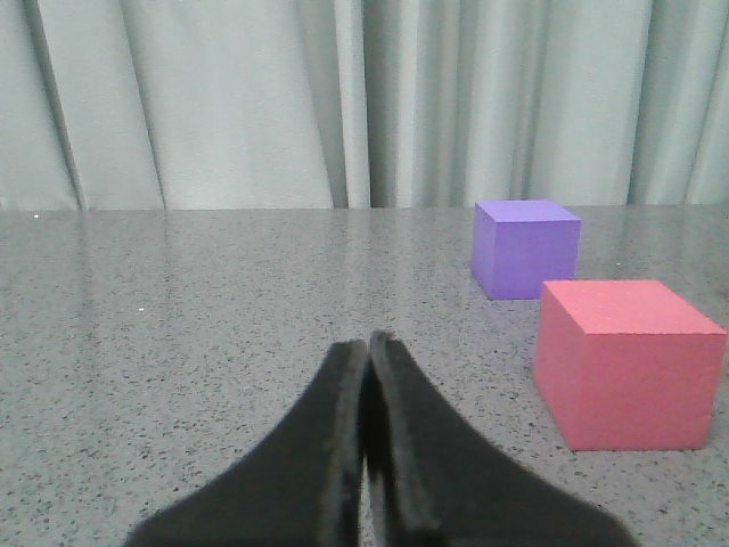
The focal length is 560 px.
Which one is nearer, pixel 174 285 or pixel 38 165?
pixel 174 285

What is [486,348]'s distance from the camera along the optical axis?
0.340 metres

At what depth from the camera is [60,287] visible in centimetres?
43.7

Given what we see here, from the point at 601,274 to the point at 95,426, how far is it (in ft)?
1.246

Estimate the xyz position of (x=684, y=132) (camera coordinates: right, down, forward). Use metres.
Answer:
(0.366, -0.132, 0.647)

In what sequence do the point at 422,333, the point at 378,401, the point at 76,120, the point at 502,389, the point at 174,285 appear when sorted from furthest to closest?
the point at 76,120 → the point at 174,285 → the point at 422,333 → the point at 502,389 → the point at 378,401

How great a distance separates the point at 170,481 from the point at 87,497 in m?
0.032

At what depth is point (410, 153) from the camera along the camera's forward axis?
0.657m

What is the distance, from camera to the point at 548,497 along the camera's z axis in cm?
6.1

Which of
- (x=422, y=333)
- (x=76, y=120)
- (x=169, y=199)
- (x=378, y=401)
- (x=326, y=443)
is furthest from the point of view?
(x=169, y=199)

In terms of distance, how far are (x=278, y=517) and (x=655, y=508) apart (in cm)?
21.7

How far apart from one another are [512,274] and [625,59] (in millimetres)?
359

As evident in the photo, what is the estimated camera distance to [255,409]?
0.282m

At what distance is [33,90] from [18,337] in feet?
1.177

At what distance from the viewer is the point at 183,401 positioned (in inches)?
11.38

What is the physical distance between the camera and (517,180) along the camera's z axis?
699 millimetres

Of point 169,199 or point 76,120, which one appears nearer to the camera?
point 76,120

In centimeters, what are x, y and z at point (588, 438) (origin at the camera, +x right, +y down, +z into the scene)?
(9.9, 8.4, 25.0)

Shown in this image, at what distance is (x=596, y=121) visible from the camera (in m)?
0.646

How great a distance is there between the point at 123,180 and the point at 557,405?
0.544 m

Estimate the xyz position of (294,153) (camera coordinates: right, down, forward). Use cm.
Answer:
(-8.2, -10.9, 64.2)

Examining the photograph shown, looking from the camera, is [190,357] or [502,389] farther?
[190,357]

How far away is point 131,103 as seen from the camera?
61.1 centimetres
